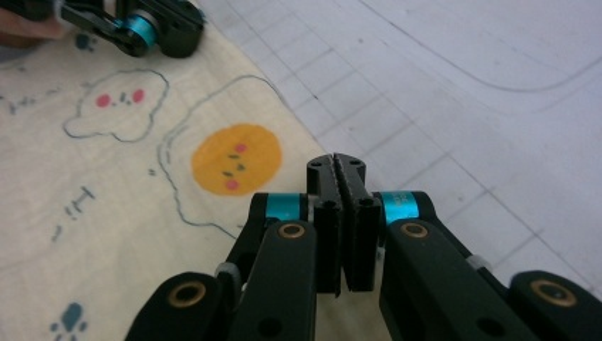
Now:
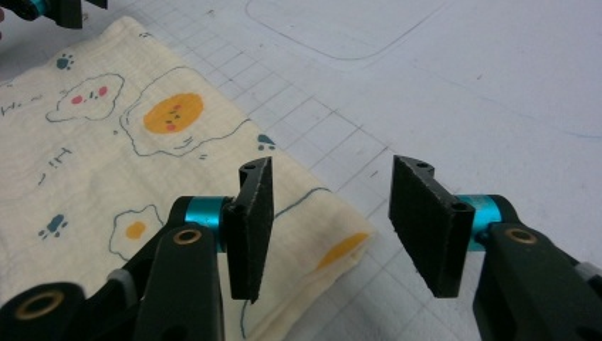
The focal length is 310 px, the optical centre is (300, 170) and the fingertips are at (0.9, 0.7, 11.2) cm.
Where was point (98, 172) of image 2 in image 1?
[129, 238]
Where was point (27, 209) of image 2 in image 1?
[37, 284]
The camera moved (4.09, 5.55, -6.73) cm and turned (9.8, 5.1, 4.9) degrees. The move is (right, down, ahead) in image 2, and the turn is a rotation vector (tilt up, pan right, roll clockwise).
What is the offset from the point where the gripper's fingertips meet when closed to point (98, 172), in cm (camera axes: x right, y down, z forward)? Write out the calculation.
In image 1: (129, 238)
Lens distortion: small
With the camera's turn undone = (129, 238) rotated by (-9.8, -5.1, -4.9) degrees = (89, 320)
Parallax in y = 320 − 172 = 148 px
Pixels from centre = 320 − 170 = 150 px
Depth = (focal length × move down − pixels from centre × move ahead) / parallax = (310 × 5.55 − 150 × (-6.73)) / 148 = (1720.5 − (-1009.5)) / 148 = 2730 / 148 = 18.4 cm
Right of the camera = (x − centre x) × depth / focal length = (98 − 300) × 18.4 / 310 = -12.0 cm
Down from the camera = (y − centre y) × depth / focal length = (172 − 170) × 18.4 / 310 = 0.1 cm
From the fingertips = (right, down, depth) − fingertips = (-12.0, 0.1, 18.4) − (0.9, 0.7, 11.2) = (-12.9, -0.6, 7.2) cm
Between the fingers? no
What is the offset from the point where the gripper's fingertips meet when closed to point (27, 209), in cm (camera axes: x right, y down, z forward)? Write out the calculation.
In image 1: (37, 284)
Lens distortion: small
With the camera's turn undone = (37, 284) rotated by (-9.8, -5.1, -4.9) degrees = (-28, 392)
Parallax in y = 392 − 209 = 183 px
Pixels from centre = 392 − 170 = 222 px
Depth = (focal length × move down − pixels from centre × move ahead) / parallax = (310 × 5.55 − 222 × (-6.73)) / 183 = (1720.5 − (-1494.06)) / 183 = 3214.56 / 183 = 17.6 cm
Right of the camera ≈ -15.7 cm
Down from the camera ≈ 2.3 cm
From the fingertips = (right, down, depth) − fingertips = (-15.7, 2.3, 17.6) − (0.9, 0.7, 11.2) = (-16.6, 1.6, 6.4) cm
Between the fingers? no
